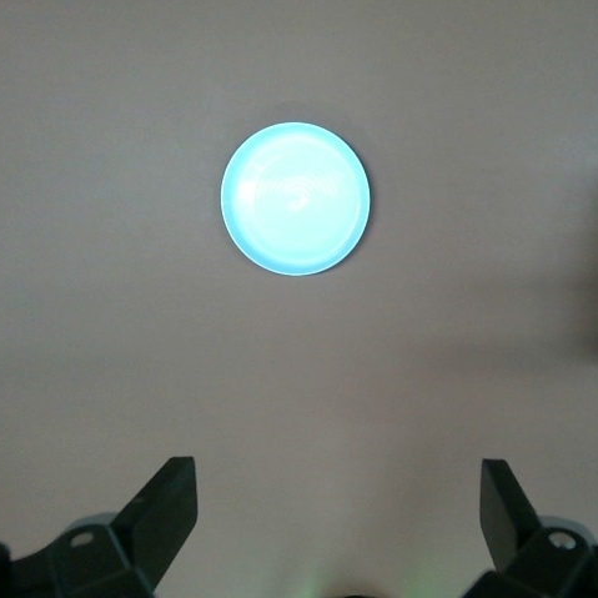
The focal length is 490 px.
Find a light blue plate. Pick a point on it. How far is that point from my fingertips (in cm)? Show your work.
Where the fingertips would meet: at (338, 486), depth: about 16.4 cm
Light blue plate: at (294, 189), depth: about 60.3 cm
Ahead = object depth - fingertip depth = 60.3 - 16.4 = 43.9 cm
Right of the fingertips: about -8.3 cm
Down from the fingertips: about -20.5 cm
Total distance = sqrt(ahead^2 + right^2 + down^2) = sqrt(43.9^2 + (-8.3)^2 + (-20.5)^2) = 49.2 cm
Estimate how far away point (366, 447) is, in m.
0.66
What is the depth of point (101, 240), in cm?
63.2
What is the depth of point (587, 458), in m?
0.65
